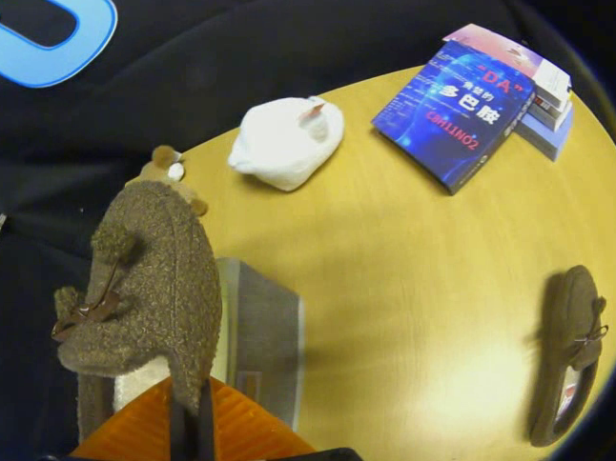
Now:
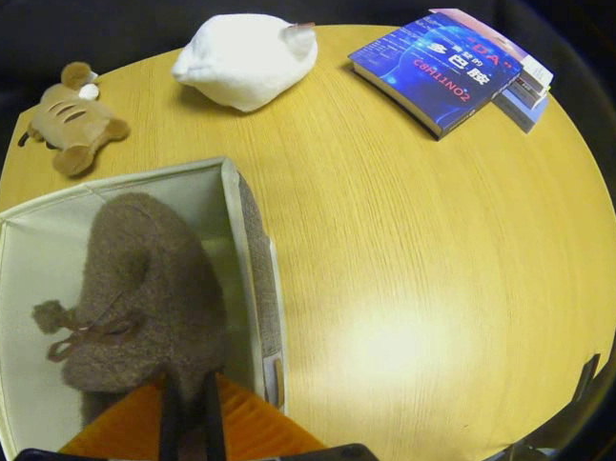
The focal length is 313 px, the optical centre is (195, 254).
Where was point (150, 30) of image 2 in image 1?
[214, 111]
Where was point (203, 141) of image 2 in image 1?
[259, 218]
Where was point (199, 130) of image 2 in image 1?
[257, 208]
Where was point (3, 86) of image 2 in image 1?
[107, 159]
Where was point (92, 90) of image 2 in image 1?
[178, 169]
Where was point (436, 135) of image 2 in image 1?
[449, 190]
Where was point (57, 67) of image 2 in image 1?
[149, 148]
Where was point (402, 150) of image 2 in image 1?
[416, 210]
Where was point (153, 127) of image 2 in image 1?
[223, 204]
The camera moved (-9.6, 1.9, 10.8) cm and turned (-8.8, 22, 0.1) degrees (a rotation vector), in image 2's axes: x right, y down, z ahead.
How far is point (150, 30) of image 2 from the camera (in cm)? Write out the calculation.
Match in image 1: (214, 111)
Lens distortion: too large to triangulate
Depth ≈ 42.4 cm
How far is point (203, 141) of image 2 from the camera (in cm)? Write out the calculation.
Match in image 1: (259, 218)
Lens distortion: too large to triangulate
Depth ≈ 37.7 cm
